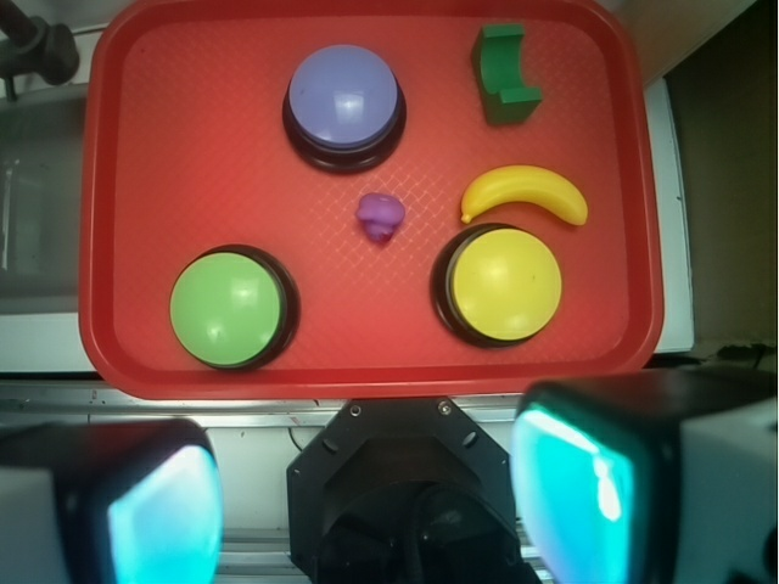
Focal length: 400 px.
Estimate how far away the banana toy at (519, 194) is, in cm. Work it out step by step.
Physical size ~ 8.2 cm
Edge pixels: (464, 193), (583, 196)
Size in the image = sqrt((583 - 464)**2 + (196 - 193)**2) = 119 px
Distance = focal length * physical size / size in the image = 400 * 8.2 / 119 = 27.6 cm
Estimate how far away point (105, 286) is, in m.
0.27
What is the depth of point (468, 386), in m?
0.27
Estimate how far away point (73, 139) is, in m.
0.28
